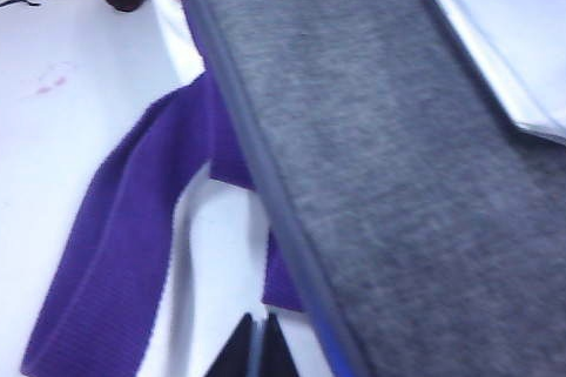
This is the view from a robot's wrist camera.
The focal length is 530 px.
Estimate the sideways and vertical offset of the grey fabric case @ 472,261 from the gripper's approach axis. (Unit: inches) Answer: right by 2.0, down by 1.0
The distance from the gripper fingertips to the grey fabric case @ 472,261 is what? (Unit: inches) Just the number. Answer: 2.8
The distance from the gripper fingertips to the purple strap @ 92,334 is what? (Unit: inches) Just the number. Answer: 4.3
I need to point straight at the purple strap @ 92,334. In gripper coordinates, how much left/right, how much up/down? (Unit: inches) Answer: left by 2.5, down by 2.8
